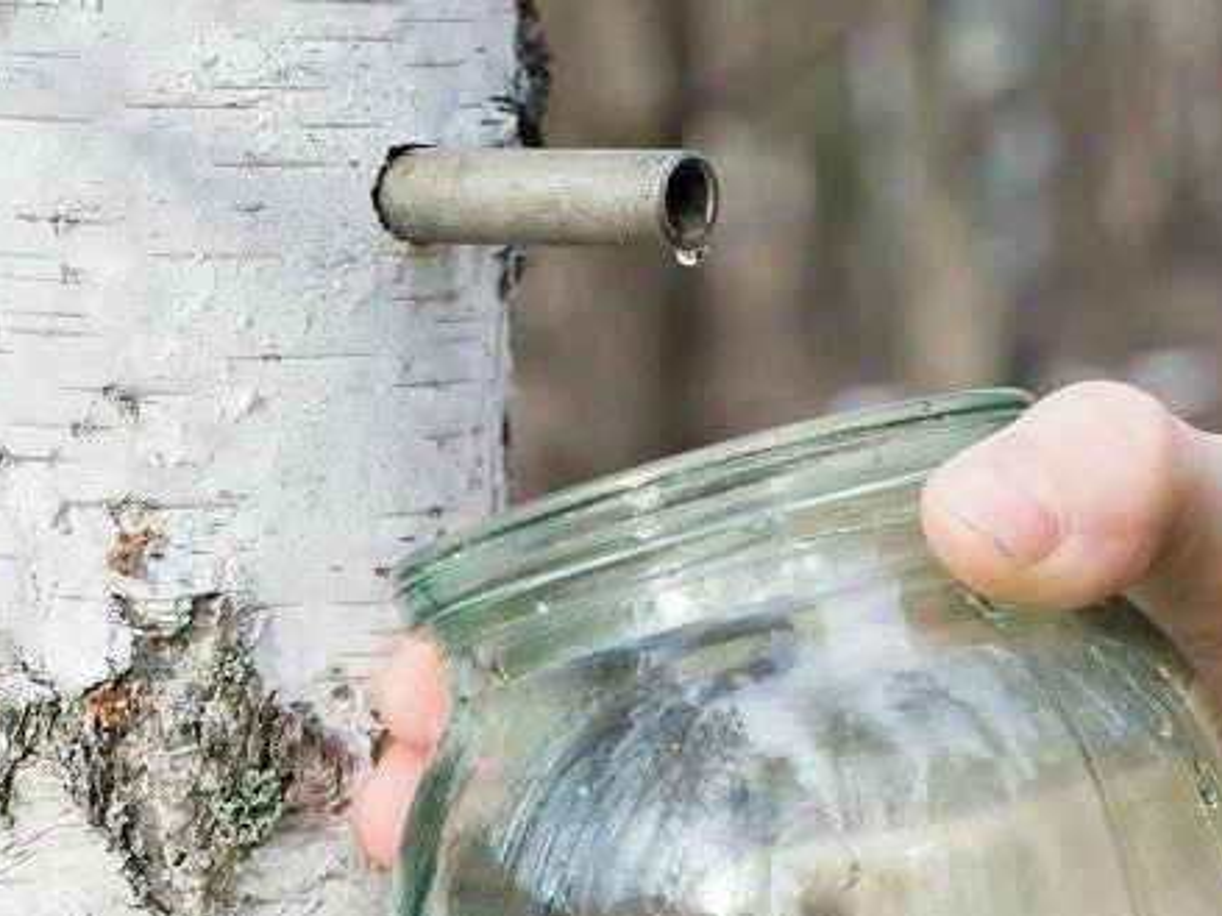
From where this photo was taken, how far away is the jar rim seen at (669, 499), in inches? 25.6 inches
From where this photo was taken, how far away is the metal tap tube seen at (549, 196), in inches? 25.2 inches
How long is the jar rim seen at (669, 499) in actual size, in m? 0.091 meters
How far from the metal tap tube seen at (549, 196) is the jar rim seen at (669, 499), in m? 0.045 meters
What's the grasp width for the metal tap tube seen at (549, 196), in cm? 1.3 centimeters
